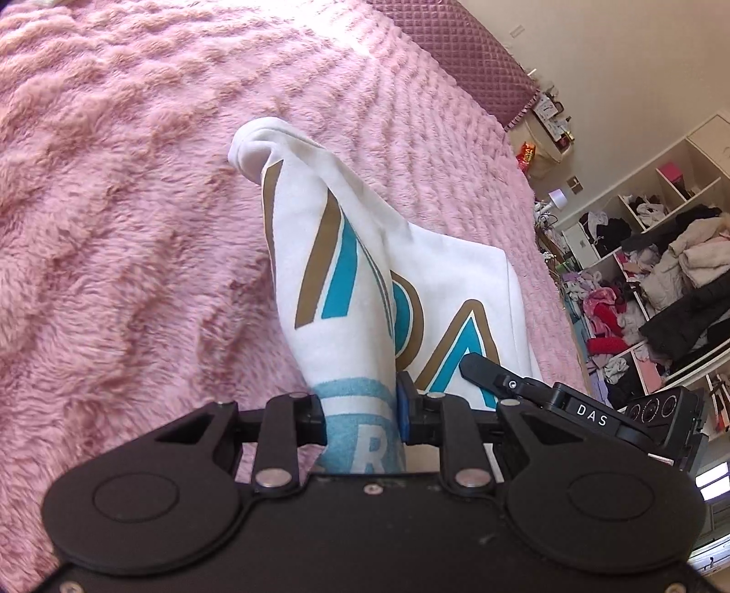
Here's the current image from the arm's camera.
### In three-dimensional space, how far apart are the fluffy pink blanket located at (114, 205) and the quilted purple headboard located at (470, 50)? Use a full sentence.
The vector from the fluffy pink blanket located at (114, 205) to the quilted purple headboard located at (470, 50) has a length of 72.4 inches.

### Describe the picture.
A black gripper is over a white garment with teal and brown print on a fluffy pink bed cover, with cluttered clothes shelves in the background.

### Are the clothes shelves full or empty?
Mostly full and messy

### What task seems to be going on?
The gripper seems to be handling or folding a white garment on a bed.

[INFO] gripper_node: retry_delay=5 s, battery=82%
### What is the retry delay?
The retry delay is 5 s.

